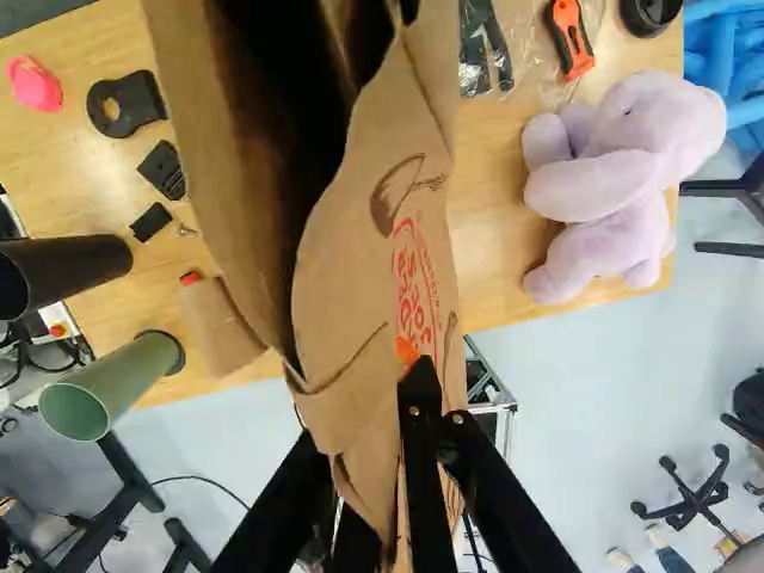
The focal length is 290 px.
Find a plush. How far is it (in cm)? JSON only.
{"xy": [609, 179], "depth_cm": 30.4}
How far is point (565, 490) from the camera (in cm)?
167.8
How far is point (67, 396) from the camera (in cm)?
36.4
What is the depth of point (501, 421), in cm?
80.0
